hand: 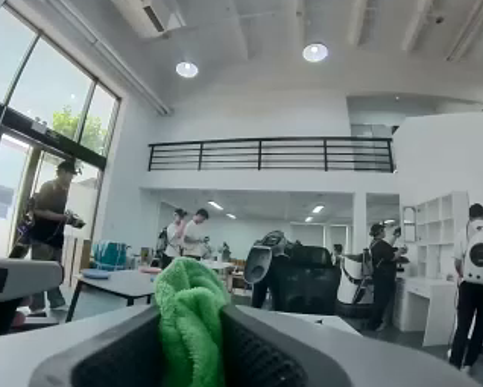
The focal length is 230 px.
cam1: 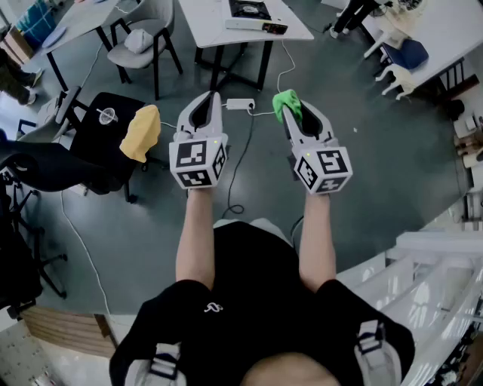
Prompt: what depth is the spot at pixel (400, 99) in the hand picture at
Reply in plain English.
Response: The spot at pixel (400, 99) in the hand picture sits about 545 centimeters away.

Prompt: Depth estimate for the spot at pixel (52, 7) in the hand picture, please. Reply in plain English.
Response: 254 centimeters, roughly.

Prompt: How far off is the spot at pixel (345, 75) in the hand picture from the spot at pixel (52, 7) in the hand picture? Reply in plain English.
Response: Somewhere around 668 centimeters.

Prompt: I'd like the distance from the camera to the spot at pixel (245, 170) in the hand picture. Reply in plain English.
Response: Roughly 541 centimeters.

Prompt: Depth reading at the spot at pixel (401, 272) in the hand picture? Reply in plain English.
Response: Depth: 356 centimeters.

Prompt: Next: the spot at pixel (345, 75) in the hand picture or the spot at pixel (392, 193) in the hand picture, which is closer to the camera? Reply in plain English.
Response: the spot at pixel (392, 193) in the hand picture

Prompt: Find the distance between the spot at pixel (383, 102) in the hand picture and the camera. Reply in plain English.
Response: Around 553 centimeters.

